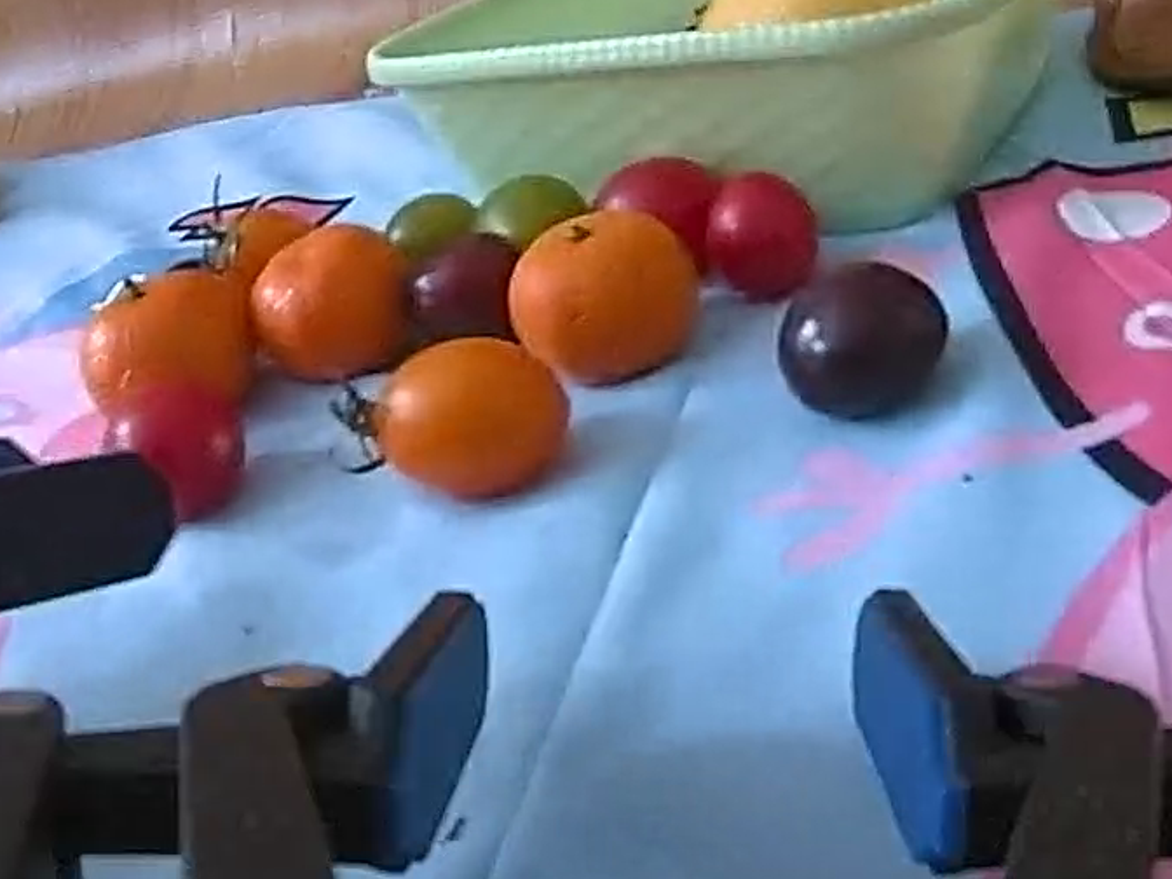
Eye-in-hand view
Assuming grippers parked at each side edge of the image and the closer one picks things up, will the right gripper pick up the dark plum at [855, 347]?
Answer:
Yes.
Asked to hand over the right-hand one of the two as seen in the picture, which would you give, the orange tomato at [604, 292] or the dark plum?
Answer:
The dark plum.
